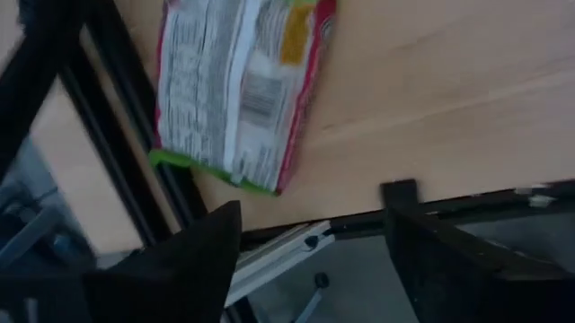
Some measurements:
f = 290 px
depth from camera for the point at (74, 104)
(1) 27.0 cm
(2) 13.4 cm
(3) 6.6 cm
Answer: 1
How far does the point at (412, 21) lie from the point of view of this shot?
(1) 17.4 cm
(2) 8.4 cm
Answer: 1
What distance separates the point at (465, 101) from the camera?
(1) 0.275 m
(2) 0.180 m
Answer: 2
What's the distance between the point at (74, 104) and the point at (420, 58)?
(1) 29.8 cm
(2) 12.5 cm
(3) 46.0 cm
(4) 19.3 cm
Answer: 1
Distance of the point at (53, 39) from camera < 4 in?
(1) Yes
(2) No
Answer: 2
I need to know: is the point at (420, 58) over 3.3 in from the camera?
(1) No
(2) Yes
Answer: 2
